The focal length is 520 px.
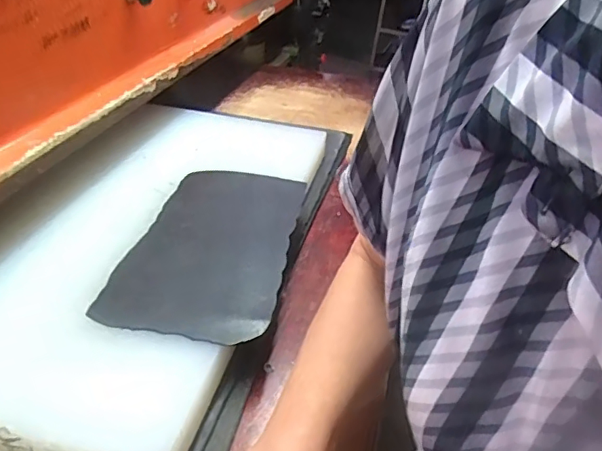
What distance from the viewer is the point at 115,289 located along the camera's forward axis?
0.516 meters

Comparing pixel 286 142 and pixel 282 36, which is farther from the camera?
pixel 282 36

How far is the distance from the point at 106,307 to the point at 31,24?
30.9 cm

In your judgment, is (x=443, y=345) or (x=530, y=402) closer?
(x=530, y=402)

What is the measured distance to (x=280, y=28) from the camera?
1453 millimetres

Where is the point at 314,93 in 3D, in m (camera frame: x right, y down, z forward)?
(0.031, -0.297, 1.183)

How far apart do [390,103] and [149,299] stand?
1.039ft

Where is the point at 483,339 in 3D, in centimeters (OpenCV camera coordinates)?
(8.1, 5.1, 23.4)

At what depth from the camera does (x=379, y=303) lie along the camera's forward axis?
1.264 ft

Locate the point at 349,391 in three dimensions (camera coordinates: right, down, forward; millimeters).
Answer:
(33, 112, 355)

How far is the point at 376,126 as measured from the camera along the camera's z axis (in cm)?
31.4

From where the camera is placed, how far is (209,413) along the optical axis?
17.79 inches

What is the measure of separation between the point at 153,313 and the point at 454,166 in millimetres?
343

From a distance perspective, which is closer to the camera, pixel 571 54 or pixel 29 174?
pixel 571 54

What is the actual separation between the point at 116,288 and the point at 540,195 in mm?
426

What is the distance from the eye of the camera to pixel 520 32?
214 mm

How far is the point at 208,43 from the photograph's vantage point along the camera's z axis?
925mm

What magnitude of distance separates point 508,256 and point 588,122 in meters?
0.065

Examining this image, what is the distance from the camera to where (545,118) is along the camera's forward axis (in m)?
0.192

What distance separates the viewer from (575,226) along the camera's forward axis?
0.184 m

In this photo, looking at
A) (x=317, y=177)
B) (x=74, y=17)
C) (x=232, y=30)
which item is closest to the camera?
(x=74, y=17)

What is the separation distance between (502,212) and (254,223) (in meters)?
0.436

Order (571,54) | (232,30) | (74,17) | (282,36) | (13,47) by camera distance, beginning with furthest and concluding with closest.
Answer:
1. (282,36)
2. (232,30)
3. (74,17)
4. (13,47)
5. (571,54)
